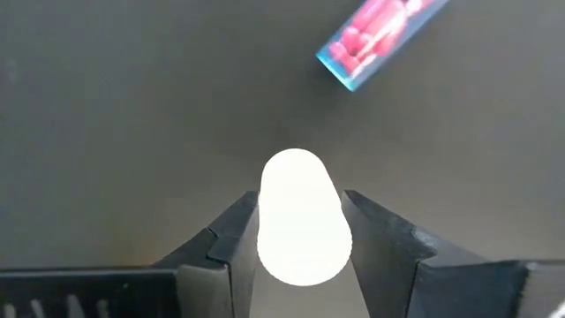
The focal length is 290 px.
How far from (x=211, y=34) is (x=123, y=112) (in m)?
0.06

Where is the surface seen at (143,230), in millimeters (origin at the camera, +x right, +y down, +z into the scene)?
(-83, 44, 174)

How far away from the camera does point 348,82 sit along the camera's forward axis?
0.12 m

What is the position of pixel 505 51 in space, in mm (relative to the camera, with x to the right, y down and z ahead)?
(97, -46, 123)

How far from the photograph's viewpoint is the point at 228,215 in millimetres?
83

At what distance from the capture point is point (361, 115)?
138 millimetres

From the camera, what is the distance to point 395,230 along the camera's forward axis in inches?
2.85

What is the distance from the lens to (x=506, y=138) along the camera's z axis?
13.3 cm

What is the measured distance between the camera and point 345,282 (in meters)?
0.17

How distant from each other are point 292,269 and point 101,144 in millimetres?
133

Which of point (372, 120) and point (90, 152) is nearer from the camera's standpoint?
point (372, 120)

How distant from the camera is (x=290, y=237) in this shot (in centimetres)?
9.0

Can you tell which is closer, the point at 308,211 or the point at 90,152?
the point at 308,211

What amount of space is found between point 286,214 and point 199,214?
87 mm

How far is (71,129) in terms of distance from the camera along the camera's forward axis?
0.524ft

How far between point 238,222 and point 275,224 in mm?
18

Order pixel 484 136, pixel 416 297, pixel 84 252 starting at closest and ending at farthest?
1. pixel 416 297
2. pixel 484 136
3. pixel 84 252

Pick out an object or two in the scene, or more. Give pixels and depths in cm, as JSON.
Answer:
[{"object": "pink bottle", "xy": [375, 35], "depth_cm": 11.1}, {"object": "white medicine bottle", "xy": [300, 212], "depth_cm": 9.5}]
